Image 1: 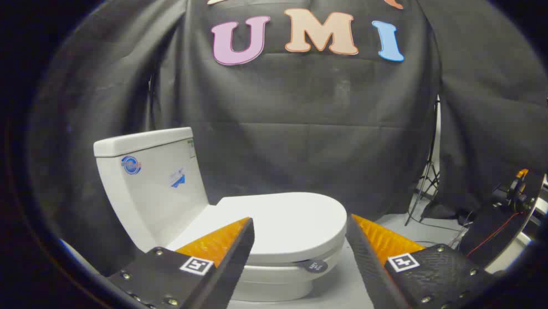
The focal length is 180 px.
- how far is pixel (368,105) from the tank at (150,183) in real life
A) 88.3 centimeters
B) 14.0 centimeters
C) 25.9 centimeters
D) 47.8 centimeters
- A
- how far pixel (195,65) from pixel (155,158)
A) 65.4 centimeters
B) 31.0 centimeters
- A
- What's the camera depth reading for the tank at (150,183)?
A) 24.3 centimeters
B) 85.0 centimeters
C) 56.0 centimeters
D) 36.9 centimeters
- D
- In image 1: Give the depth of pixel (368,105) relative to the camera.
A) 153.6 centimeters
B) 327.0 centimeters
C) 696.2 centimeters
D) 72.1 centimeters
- D
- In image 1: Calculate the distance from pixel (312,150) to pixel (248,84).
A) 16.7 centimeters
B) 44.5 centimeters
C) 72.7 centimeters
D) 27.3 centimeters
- B
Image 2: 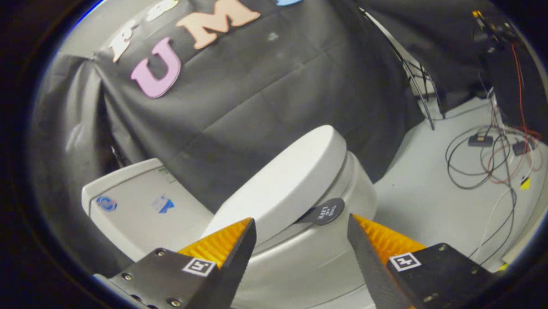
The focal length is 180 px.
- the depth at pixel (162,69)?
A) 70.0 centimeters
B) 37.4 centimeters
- A
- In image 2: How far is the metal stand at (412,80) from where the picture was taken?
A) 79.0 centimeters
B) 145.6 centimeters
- A
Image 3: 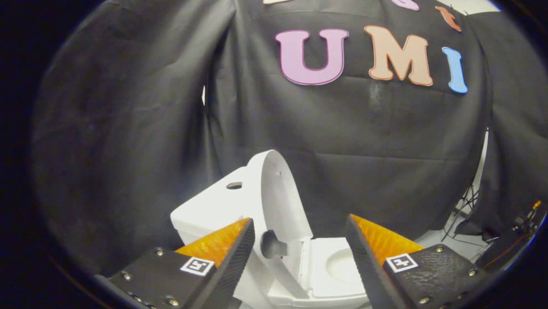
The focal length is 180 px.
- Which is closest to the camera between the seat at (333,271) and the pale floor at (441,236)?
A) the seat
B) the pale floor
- A
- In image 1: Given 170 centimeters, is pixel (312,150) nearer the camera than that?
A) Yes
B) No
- A
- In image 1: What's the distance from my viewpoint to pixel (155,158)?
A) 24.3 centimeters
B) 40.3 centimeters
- B
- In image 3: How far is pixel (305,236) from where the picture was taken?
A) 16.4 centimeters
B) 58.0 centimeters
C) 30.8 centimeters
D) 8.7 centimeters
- B
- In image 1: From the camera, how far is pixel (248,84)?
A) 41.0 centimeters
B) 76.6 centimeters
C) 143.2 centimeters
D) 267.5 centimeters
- B
